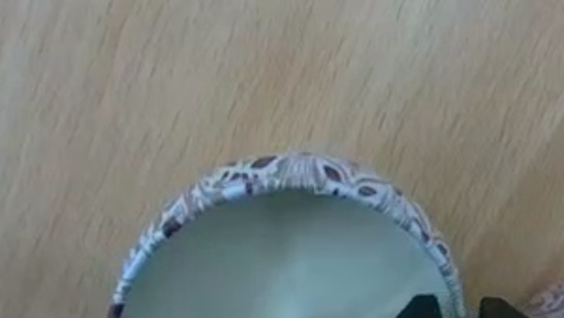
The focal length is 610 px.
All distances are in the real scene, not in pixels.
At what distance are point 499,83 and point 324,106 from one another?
4.3 cm

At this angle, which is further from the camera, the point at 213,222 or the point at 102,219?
the point at 102,219

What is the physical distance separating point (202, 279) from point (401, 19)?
0.242 feet

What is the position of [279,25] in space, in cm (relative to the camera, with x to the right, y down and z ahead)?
(0.0, -3.0, 14.3)

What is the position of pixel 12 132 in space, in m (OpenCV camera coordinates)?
(-0.056, -0.005, 0.144)

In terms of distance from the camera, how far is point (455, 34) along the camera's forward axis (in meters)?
0.143

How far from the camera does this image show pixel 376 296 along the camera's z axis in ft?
0.391

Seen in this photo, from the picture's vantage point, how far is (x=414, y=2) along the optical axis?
0.468 ft

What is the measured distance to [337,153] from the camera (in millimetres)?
145

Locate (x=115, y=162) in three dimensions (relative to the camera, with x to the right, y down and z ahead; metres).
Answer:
(-0.035, 0.001, 0.145)

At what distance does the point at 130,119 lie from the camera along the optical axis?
0.472 feet

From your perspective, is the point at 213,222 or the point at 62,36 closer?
the point at 213,222

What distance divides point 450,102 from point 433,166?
0.016 meters

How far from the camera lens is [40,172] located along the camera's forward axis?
14.5 centimetres

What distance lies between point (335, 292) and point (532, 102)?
0.070 meters

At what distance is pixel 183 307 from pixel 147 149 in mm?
40

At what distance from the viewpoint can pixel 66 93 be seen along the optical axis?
143 mm

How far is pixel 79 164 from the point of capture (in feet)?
0.474

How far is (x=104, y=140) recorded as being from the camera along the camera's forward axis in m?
0.144

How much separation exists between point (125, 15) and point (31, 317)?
0.070 metres
